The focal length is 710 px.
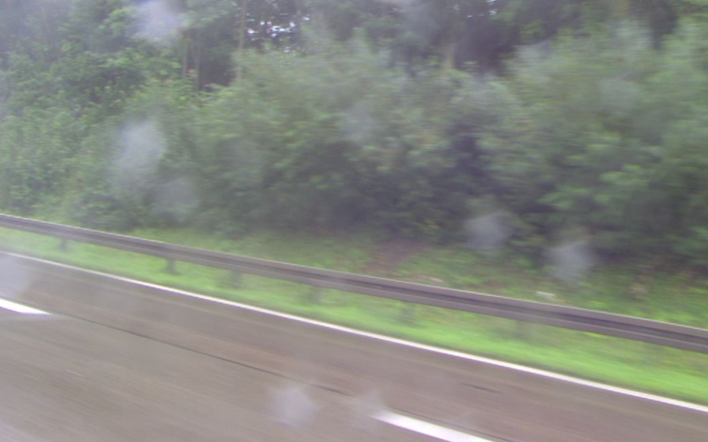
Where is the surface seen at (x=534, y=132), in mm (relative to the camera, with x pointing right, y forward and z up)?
(3540, 13687, 1674)

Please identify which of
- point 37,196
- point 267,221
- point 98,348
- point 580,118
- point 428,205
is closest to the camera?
point 98,348

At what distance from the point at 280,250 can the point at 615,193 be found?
958cm

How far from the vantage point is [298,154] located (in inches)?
662

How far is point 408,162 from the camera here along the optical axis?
16.4 meters

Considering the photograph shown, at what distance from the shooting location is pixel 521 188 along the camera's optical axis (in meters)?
15.2

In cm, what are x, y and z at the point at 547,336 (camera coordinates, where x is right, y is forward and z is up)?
(295, 1058, -169)

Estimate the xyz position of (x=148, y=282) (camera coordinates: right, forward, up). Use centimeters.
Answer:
(-402, 1495, -119)

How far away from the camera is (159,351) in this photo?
7955 mm

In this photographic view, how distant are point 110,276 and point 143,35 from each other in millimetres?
20228

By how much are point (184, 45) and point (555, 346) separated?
27567 mm

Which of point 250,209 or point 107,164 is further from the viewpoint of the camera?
point 107,164

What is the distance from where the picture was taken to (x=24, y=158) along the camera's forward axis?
1144 inches

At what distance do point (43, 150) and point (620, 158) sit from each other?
871 inches

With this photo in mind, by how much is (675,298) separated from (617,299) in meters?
1.06

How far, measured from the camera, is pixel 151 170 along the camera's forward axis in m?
23.0

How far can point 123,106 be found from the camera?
108ft

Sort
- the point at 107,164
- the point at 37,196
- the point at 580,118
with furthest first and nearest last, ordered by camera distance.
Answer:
the point at 37,196 > the point at 107,164 > the point at 580,118

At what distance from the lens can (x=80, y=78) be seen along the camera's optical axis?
36309 millimetres

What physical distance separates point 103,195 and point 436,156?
1278 cm

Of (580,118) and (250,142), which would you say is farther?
(250,142)

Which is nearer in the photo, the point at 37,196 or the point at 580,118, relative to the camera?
the point at 580,118

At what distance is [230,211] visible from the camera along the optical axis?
21.1m
